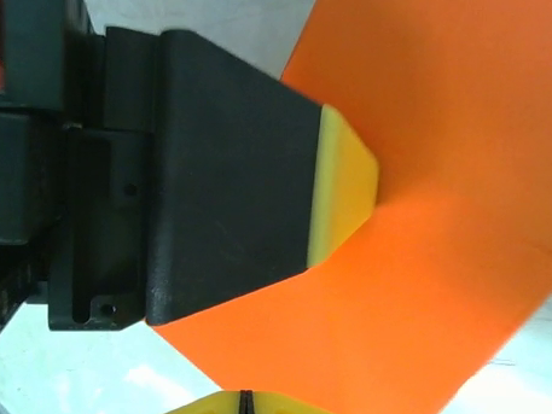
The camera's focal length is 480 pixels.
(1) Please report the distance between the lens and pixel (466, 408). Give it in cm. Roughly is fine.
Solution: 13 cm
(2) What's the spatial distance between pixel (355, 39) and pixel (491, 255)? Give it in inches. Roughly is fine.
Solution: 3 in
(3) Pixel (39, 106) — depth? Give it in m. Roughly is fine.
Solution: 0.07 m
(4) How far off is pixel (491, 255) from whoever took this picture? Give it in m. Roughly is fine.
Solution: 0.12 m
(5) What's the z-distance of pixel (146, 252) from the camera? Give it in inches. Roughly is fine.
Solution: 4 in
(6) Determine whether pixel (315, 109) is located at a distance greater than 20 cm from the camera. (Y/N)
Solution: N
